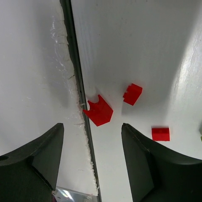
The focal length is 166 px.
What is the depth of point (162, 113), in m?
0.15
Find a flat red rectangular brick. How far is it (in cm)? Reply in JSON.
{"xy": [160, 134], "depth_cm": 15.5}
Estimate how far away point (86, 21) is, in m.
0.12
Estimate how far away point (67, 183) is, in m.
0.27
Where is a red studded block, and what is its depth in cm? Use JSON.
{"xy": [133, 94], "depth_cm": 13.7}
